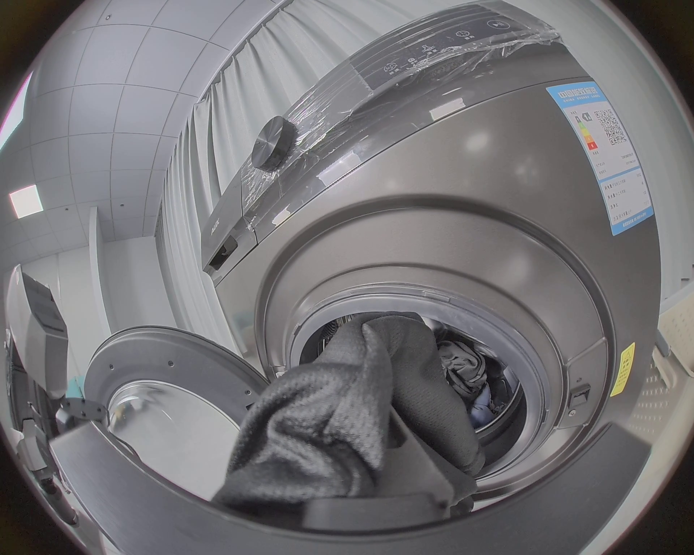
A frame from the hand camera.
pixel <189, 353> distance from lens (cm) = 22.4
depth of pixel <488, 243> (cm) = 11.0
nearer item, pixel <275, 159> vs pixel <202, 401> = pixel <275, 159>
camera range gap pixel <270, 345> over pixel <366, 238> (cm) = 12.7
distance camera to pixel <245, 319> (cm) = 30.0
